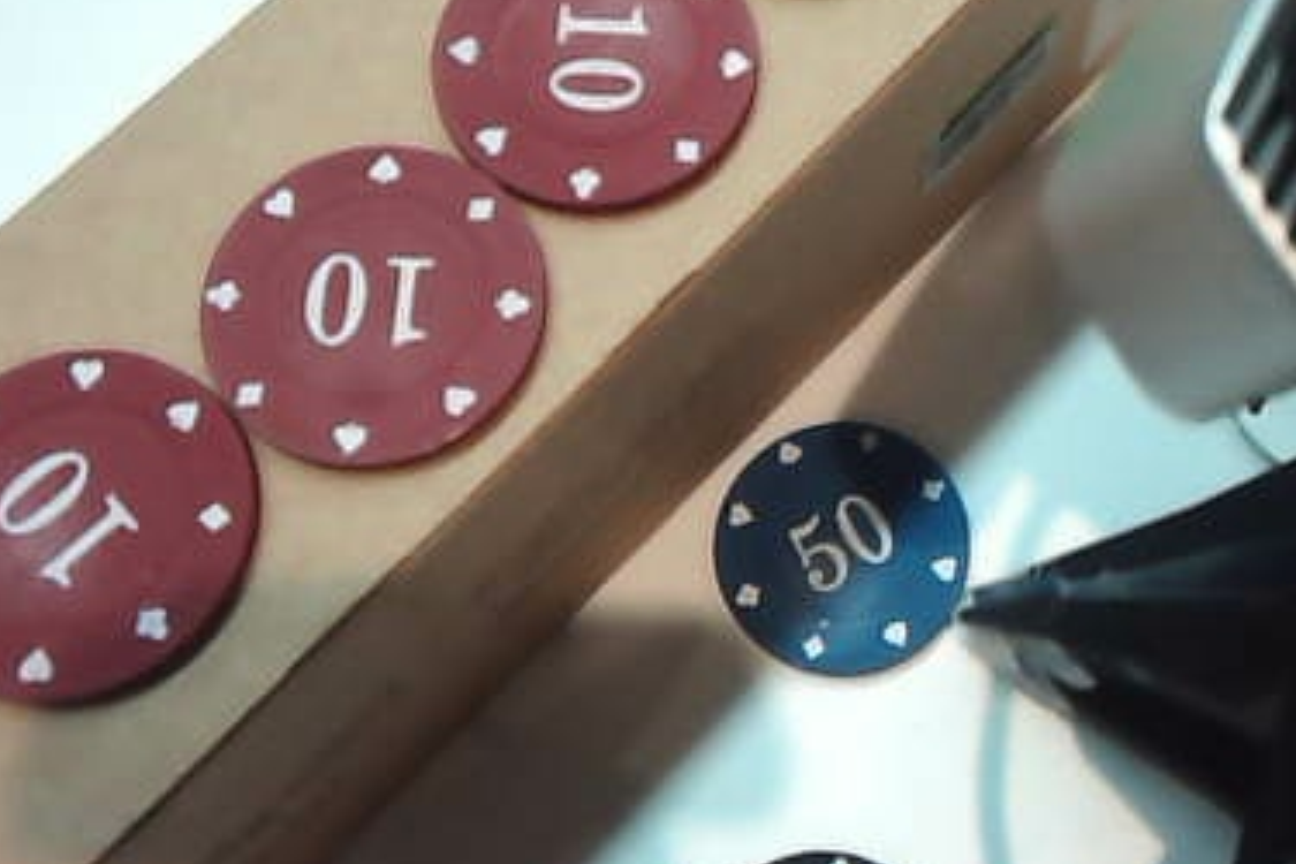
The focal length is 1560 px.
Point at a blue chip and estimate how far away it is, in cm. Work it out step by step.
Position in the image: (844, 533)
Edge pixels: (841, 423), (841, 675)
Size in pixels = 675 - 423 = 252 px
Physical size ≈ 3.8 cm
Distance from the camera = focal length × physical size / size in pixels = 1560 × 3.8 / 252 = 23.5 cm
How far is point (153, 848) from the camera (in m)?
0.169
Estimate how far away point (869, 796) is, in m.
0.225
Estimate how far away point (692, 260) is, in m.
0.180
